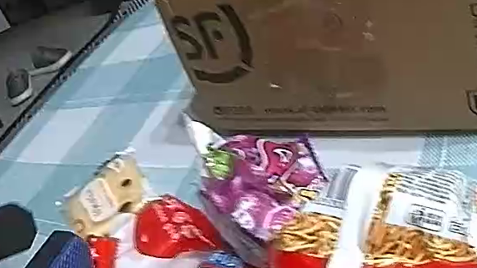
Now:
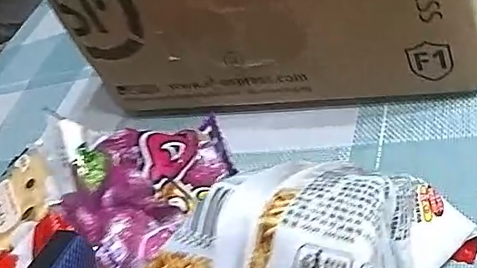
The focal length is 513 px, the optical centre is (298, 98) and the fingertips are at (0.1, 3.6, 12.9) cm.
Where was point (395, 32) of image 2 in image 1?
[460, 77]
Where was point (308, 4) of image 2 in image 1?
[395, 50]
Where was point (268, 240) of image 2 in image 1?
[387, 201]
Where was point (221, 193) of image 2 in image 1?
[348, 172]
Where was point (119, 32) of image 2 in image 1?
[230, 59]
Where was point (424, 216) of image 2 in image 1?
out of view
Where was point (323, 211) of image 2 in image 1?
[423, 185]
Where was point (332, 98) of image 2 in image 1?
[401, 129]
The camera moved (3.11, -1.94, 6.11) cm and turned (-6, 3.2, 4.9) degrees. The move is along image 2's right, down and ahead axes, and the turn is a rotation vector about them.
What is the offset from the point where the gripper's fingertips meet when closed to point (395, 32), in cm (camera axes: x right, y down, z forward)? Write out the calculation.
In image 1: (460, 77)
Lens distortion: too large to triangulate
Depth by eye ≈ 21.8 cm
Right of the camera = (x − centre x) × depth ÷ focal length = (395 − 298) × 21.8 ÷ 513 = 4.1 cm
Down from the camera = (y − centre y) × depth ÷ focal length = (32 − 98) × 21.8 ÷ 513 = -2.8 cm
Offset = (right, down, depth) − fingertips = (4.1, -2.8, 21.8) − (0.1, 3.6, 12.9) = (4.0, -6.4, 8.9) cm
Between the fingers? no
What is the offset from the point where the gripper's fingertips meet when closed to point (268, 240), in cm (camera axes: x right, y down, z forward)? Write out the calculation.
In image 1: (387, 201)
Lens distortion: small
With the camera's turn undone = (387, 201) rotated by (6, -3.2, -4.9) degrees = (363, 139)
Parallax in y = 139 − 240 = -101 px
Pixels from centre = 139 − 98 = 41 px
Depth = (focal length × move down − pixels from centre × move ahead) ÷ parallax = (513 × (-1.94) − 41 × 6.11) ÷ (-101) = (-995.22 − 250.51) ÷ (-101) = -1245.73 ÷ (-101) = 12.3 cm
Right of the camera = (x − centre x) × depth ÷ focal length = (268 − 298) × 12.3 ÷ 513 = -0.7 cm
Down from the camera = (y − centre y) × depth ÷ focal length = (240 − 98) × 12.3 ÷ 513 = 3.4 cm
Offset = (right, down, depth) − fingertips = (-0.7, 3.4, 12.3) − (0.1, 3.6, 12.9) = (-0.8, -0.2, -0.6) cm
Between the fingers? yes
